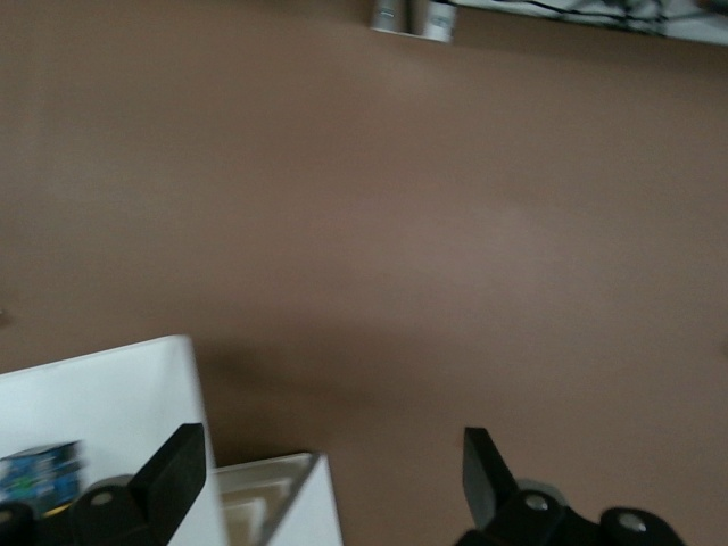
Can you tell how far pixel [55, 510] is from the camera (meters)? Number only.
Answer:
0.273
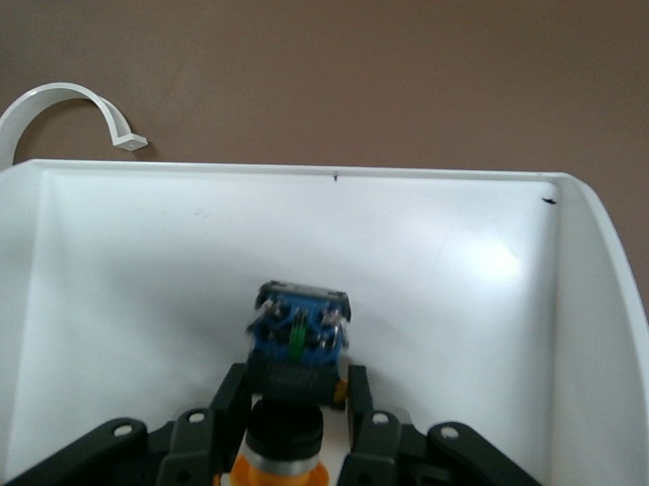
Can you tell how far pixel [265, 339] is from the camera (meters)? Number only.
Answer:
0.148
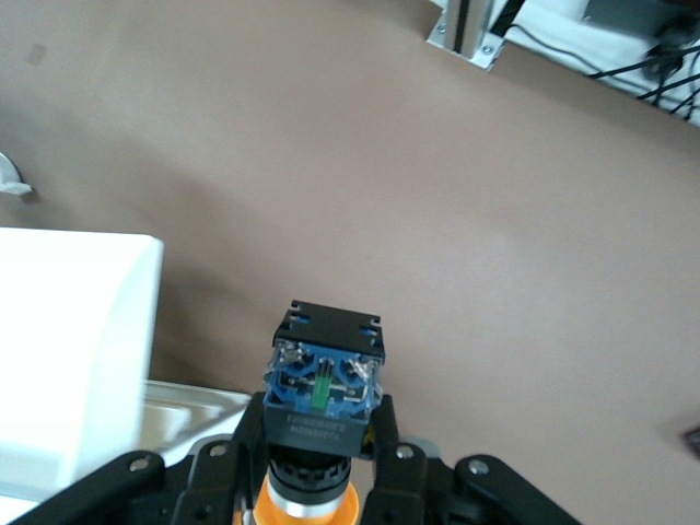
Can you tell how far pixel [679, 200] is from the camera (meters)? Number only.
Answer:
0.449
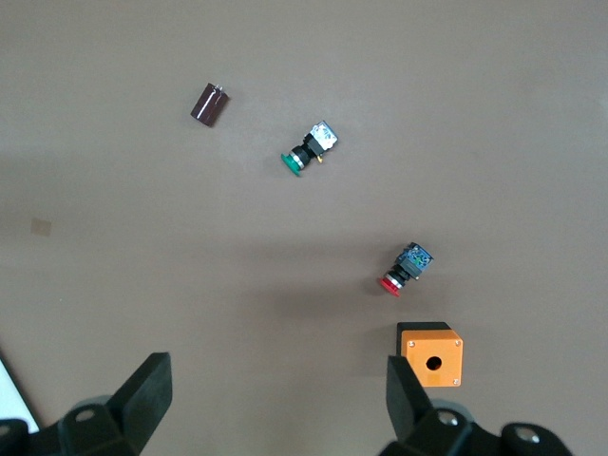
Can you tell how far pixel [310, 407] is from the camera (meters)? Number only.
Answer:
0.588
